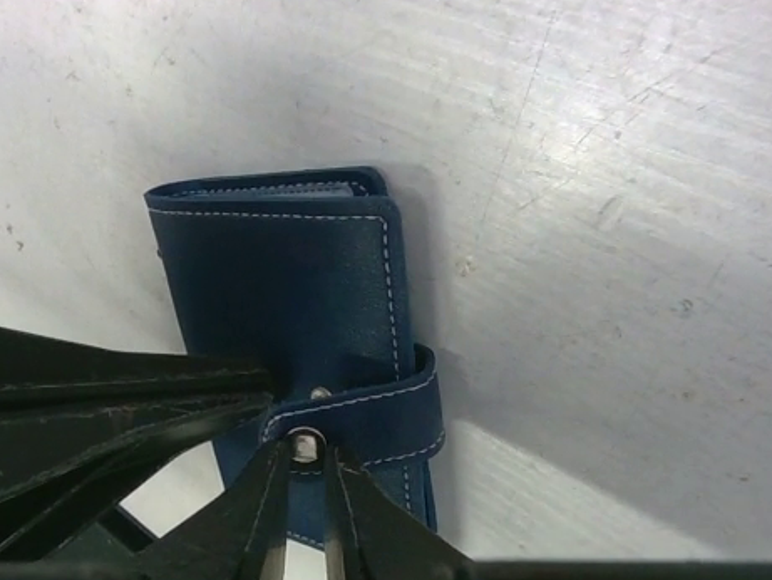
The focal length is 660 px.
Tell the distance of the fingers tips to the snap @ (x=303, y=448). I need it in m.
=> 0.003 metres
